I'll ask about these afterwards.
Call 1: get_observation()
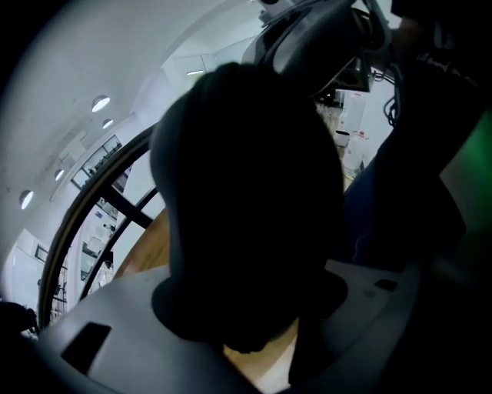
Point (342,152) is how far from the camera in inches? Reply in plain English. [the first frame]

Seen from the camera, point (342,152) lies at a depth of 64.5 in.

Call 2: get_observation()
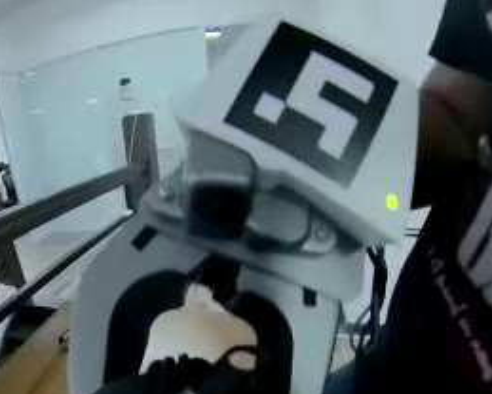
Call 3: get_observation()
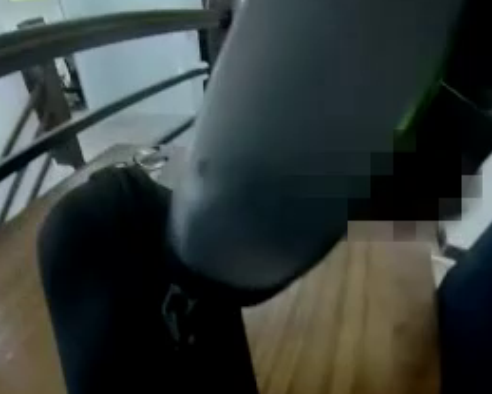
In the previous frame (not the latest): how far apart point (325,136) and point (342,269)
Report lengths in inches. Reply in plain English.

A straight line from point (325,136) to point (342,269) would be 2.1 in long.

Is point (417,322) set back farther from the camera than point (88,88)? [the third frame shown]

No

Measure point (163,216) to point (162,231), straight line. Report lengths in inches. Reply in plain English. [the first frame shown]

The distance from point (163,216) to point (162,231) is 3.0 in.

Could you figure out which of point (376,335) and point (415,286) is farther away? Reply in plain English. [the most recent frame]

Of the two, point (376,335) and point (415,286), the farther is point (415,286).

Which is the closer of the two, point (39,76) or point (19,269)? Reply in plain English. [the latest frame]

Depth-wise, of point (39,76) and point (19,269), the nearer is point (19,269).

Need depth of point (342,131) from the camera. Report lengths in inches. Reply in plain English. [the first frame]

The photo places point (342,131) at a depth of 64.3 in.

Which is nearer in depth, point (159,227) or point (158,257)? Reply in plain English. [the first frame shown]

Comparing how far point (159,227) and point (158,257) are from the camera, the nearer is point (158,257).

